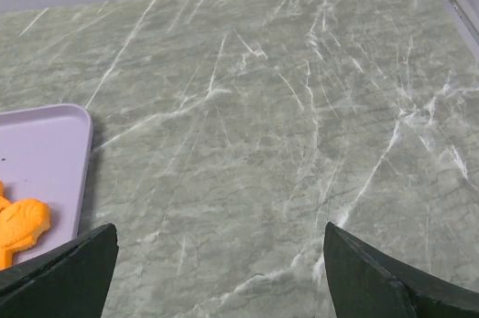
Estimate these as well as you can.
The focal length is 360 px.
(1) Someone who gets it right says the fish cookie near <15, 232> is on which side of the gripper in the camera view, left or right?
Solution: Left
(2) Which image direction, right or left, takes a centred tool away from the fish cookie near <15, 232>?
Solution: Right
